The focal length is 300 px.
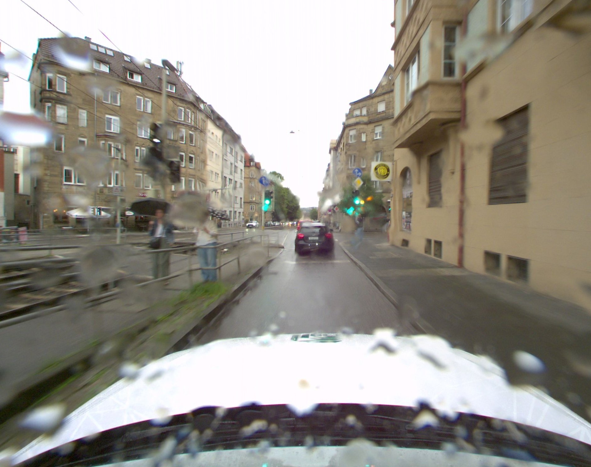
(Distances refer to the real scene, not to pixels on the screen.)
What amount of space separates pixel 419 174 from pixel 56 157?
39.7m

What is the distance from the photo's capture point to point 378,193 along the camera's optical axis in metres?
36.3

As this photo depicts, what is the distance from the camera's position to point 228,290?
6134mm

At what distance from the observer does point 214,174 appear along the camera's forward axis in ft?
186

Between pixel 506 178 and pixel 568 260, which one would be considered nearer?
pixel 568 260

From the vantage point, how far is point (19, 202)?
5144 centimetres

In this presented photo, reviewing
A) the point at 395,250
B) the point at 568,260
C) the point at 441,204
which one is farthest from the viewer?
the point at 395,250

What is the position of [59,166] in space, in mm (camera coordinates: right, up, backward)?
(-26335, 7514, -35353)

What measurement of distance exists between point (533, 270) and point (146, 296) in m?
7.91

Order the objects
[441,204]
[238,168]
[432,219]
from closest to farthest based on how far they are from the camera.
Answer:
[441,204] → [432,219] → [238,168]

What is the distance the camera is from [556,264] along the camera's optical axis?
5.13 metres

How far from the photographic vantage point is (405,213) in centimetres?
1483

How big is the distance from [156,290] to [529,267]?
7.66 m

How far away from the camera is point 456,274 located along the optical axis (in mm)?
7489

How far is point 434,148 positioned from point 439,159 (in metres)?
0.47

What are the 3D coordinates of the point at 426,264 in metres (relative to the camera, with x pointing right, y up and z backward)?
(4.02, -0.93, -9.06)

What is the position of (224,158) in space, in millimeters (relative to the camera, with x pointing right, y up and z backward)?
(-14189, 15107, -61781)

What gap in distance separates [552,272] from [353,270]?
4.90 meters

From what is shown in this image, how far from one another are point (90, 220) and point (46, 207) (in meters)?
4.23

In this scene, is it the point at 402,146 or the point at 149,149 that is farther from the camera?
the point at 402,146

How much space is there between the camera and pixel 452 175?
29.9 ft

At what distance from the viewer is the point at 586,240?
14.7 feet

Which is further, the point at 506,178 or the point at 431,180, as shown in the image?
the point at 431,180
